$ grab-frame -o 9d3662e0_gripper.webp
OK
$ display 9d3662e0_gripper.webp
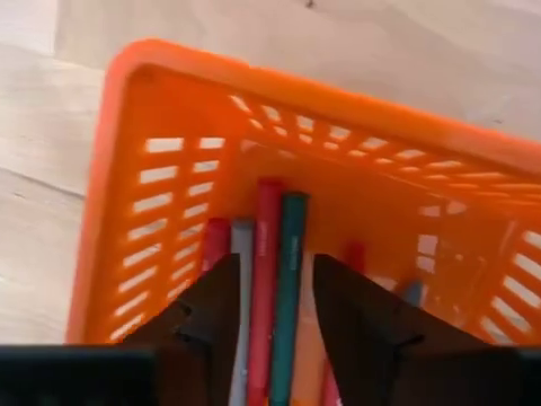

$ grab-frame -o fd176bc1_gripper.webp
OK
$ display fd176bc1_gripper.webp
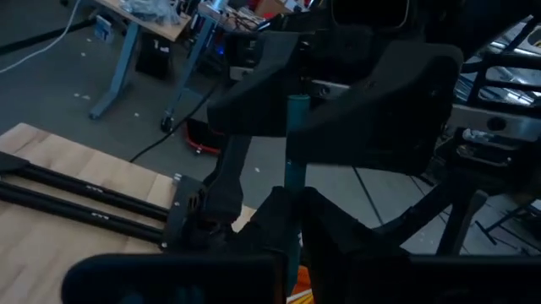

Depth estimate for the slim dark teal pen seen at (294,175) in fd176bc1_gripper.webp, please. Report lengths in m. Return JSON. {"value_m": 0.100}
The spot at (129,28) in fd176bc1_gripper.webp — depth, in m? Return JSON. {"value_m": 1.883}
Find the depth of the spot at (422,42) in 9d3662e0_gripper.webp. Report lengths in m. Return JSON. {"value_m": 0.106}
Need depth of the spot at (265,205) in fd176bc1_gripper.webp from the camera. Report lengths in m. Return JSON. {"value_m": 0.086}
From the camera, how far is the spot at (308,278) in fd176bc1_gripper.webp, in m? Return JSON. {"value_m": 0.611}
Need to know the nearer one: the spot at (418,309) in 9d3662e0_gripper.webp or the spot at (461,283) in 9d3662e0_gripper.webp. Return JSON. {"value": "spot at (418,309) in 9d3662e0_gripper.webp"}
